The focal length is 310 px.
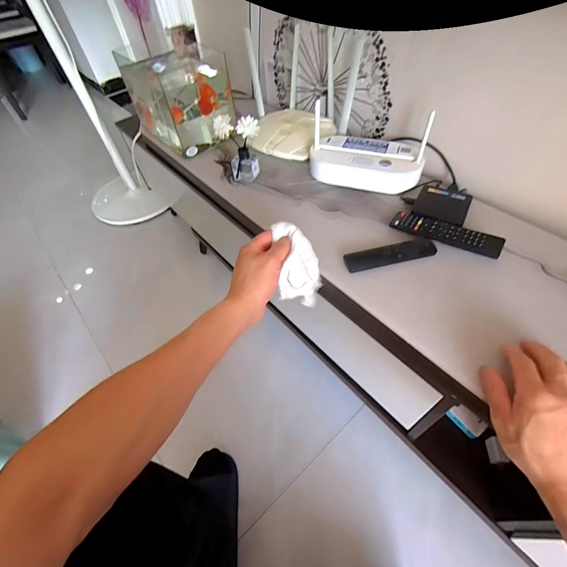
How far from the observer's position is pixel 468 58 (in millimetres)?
537

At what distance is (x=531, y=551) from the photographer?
0.481 metres

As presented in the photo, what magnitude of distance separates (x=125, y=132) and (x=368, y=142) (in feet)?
2.841

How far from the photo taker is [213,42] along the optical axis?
1.026 m

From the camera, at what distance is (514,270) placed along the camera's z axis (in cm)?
46.8

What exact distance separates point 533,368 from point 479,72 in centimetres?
51.1

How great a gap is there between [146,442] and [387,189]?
56.8 centimetres

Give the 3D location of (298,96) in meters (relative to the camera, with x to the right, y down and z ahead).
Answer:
(0.040, -0.493, 0.810)

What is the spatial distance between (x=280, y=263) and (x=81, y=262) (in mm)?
1152

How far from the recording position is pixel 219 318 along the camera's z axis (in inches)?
13.90

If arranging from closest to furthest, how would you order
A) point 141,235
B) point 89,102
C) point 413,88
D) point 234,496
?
point 413,88 → point 234,496 → point 89,102 → point 141,235

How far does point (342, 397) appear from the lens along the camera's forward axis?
788mm

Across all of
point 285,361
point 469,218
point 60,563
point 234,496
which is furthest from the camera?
point 285,361

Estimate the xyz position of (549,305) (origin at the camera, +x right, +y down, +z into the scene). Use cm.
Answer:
(37.8, 3.1, 43.8)

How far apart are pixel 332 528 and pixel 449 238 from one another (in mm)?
648

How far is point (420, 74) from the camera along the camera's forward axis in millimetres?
582

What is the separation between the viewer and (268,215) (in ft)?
1.965

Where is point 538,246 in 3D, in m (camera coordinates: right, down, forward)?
(0.405, -0.059, 0.488)

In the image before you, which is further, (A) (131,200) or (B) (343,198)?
(A) (131,200)

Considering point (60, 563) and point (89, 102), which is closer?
point (60, 563)

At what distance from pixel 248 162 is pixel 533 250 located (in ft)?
1.755

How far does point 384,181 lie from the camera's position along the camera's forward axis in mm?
603

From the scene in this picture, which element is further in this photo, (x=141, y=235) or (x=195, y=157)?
(x=141, y=235)
